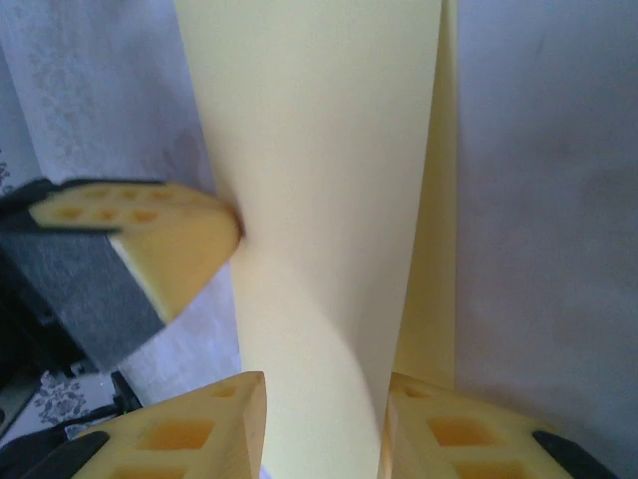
Work out how far the surface at (346, 182) is from the camera's viewpoint. (Unit: cm)
=> 9.7
does the surface at (306, 42) exceed 7 centimeters in distance from the camera
Answer yes or no.
=> yes
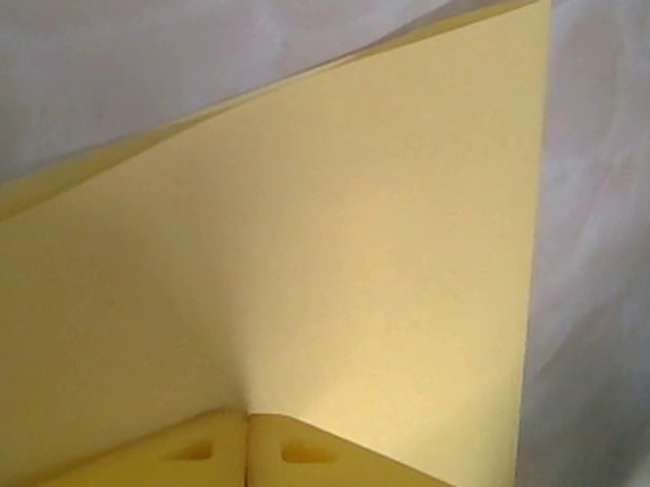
Work out how far the surface at (294, 392) is from the camera's viewpoint. (Unit: cm)
=> 9.9
does the surface at (123, 436) exceed 4 centimeters in distance from the camera
Answer yes or no.
=> yes
